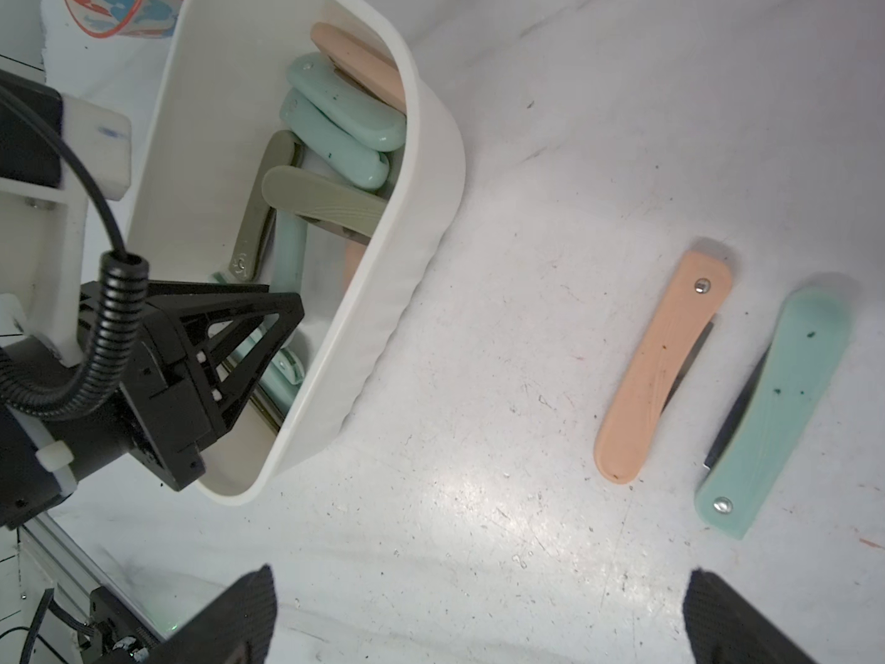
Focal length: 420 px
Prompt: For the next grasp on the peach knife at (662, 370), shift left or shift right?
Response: right

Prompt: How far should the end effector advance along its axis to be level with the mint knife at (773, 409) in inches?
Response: 2.9 inches

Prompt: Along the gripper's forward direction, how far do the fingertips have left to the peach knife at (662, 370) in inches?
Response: 3.7 inches

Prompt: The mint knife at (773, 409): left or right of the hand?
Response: right

